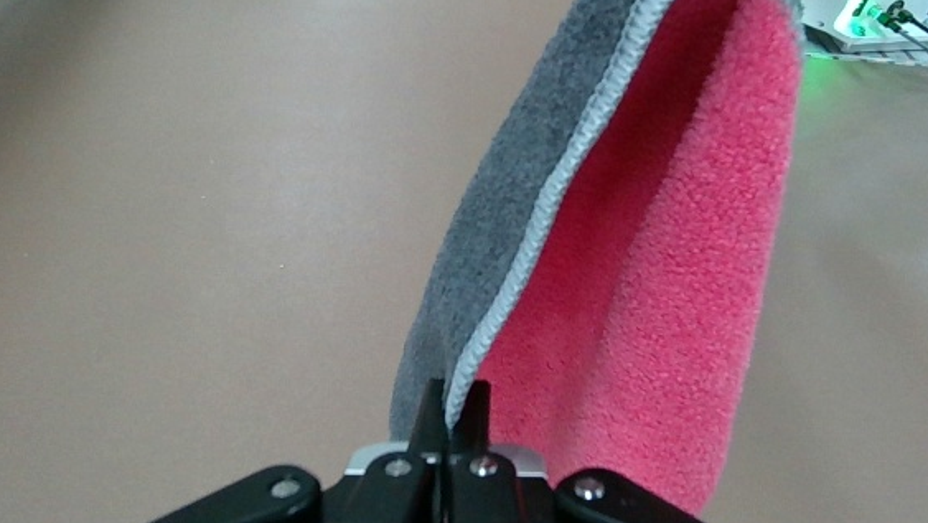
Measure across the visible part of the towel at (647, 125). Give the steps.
True size ≈ 6.6 cm
Edges: (522, 92), (787, 163)
Size in pixels = sqrt((787 - 522)^2 + (163 - 92)^2) = 274 px
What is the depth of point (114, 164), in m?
0.520
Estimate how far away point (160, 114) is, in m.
0.570
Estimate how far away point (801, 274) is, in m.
0.530
